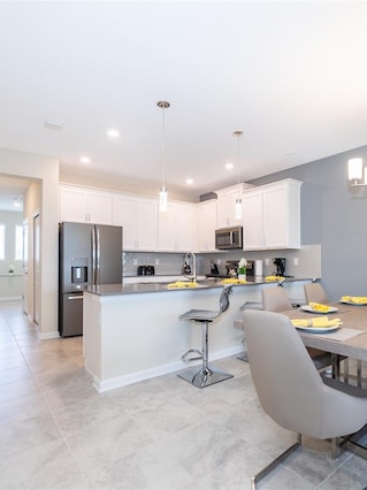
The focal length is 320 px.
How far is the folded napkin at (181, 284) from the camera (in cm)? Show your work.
Endpoints: (167, 285), (198, 284)
True size ≈ 33.1 cm
Apparent size = √((198 - 167)² + (285 - 284)²) = 31 px
Distance = focal length · true size / apparent size = 320 · 33.1 / 31 = 341.7 cm
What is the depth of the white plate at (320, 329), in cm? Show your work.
Endpoints: (295, 328), (340, 328)
True size ≈ 24.1 cm
Apparent size = 340 - 295 = 45 px
Distance = focal length · true size / apparent size = 320 · 24.1 / 45 = 171.4 cm
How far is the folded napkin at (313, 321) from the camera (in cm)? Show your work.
Endpoints: (292, 323), (341, 322)
True size ≈ 26.9 cm
Apparent size = √((341 - 292)² + (323 - 322)²) = 49 px
Distance = focal length · true size / apparent size = 320 · 26.9 / 49 = 175.7 cm
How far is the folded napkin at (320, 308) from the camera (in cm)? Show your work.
Endpoints: (309, 306), (332, 310)
True size ≈ 16.7 cm
Apparent size = √((332 - 309)² + (310 - 306)²) = 23 px
Distance = focal length · true size / apparent size = 320 · 16.7 / 23 = 232.3 cm
